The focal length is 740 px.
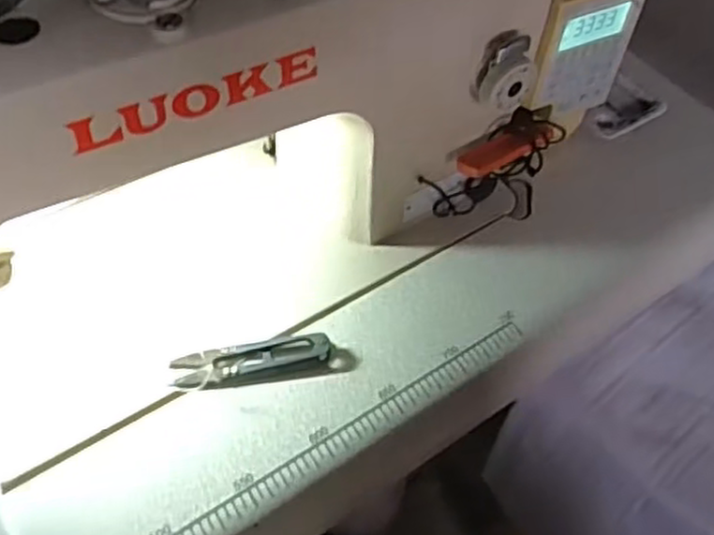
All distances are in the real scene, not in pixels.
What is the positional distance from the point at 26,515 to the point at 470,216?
34.6 cm

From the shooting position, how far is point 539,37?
0.463 meters

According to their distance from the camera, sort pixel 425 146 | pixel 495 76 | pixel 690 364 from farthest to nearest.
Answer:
pixel 690 364
pixel 425 146
pixel 495 76

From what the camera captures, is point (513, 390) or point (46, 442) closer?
point (46, 442)

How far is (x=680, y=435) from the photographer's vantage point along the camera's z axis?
67.1cm

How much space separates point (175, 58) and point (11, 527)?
0.882 feet

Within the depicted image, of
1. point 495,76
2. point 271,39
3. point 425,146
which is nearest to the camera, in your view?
point 271,39

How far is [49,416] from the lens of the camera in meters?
0.461

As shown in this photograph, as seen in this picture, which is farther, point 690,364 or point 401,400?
point 690,364

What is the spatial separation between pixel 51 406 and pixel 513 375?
29.4 centimetres

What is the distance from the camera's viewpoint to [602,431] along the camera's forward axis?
67.9 centimetres

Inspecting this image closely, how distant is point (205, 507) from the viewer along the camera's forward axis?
43.0cm

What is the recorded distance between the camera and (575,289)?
52.8 centimetres

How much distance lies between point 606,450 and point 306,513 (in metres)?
0.347

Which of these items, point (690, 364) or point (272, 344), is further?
point (690, 364)

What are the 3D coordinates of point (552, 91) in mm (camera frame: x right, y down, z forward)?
(139, -125, 508)

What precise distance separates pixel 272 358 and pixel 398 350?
0.272ft

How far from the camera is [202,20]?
1.107 ft

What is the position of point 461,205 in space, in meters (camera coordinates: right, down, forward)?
(0.080, -0.048, 0.559)

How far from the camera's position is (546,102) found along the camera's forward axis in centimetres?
51.2

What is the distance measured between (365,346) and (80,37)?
0.861 feet

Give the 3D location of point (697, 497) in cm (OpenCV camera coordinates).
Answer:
(29.1, 19.4, 64.0)

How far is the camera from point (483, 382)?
0.486 meters
